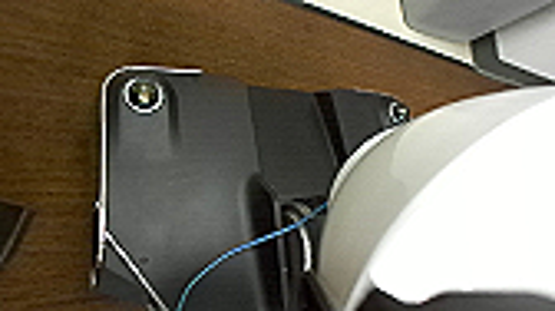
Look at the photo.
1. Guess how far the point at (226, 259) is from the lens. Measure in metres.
Estimated at 0.425 metres.
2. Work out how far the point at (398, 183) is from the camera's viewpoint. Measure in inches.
Its depth is about 4.8 inches.
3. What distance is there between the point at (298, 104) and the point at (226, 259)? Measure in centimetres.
About 36.3 centimetres.
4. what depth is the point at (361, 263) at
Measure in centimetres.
11.1 centimetres from the camera.
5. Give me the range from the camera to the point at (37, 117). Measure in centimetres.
Estimated at 53.5 centimetres.
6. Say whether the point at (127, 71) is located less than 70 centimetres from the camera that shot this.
Yep.
